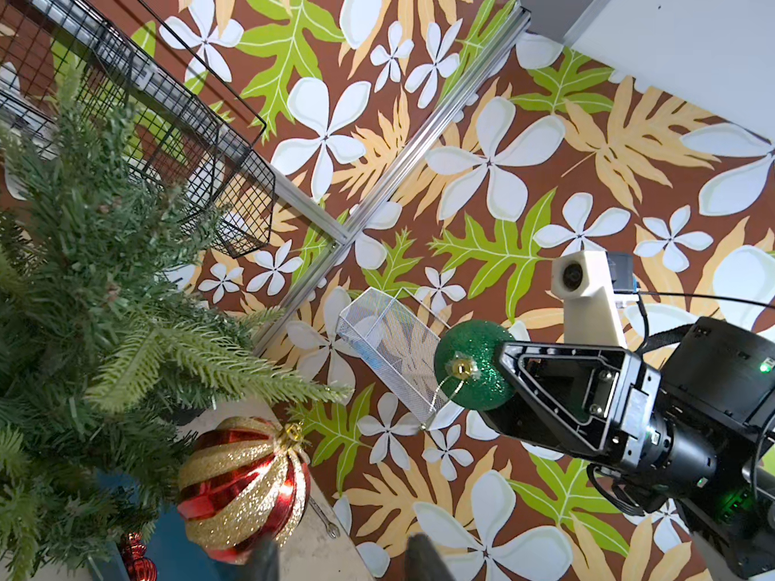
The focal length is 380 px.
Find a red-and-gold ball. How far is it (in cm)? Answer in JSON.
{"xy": [243, 481], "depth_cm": 20.0}
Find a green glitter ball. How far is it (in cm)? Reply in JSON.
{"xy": [468, 376], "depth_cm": 23.6}
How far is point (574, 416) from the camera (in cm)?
23.9
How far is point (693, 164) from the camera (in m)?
0.626
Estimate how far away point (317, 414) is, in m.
0.925
